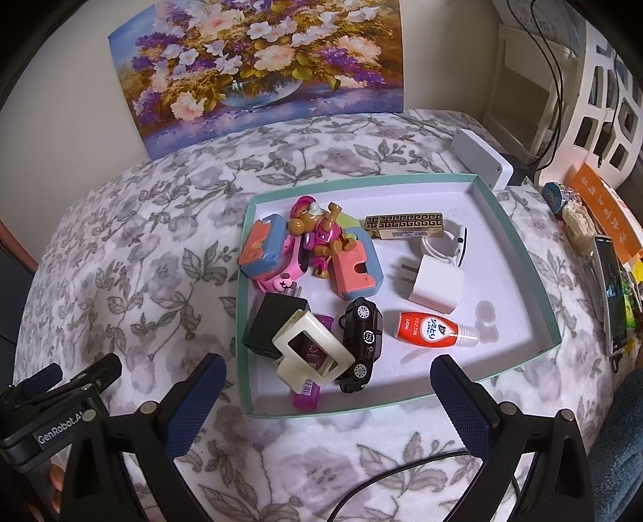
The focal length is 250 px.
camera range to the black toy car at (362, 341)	17 centimeters.
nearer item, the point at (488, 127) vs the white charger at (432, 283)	The white charger at (432, 283).
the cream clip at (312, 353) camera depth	19 centimeters.
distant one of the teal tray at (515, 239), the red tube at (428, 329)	The teal tray.
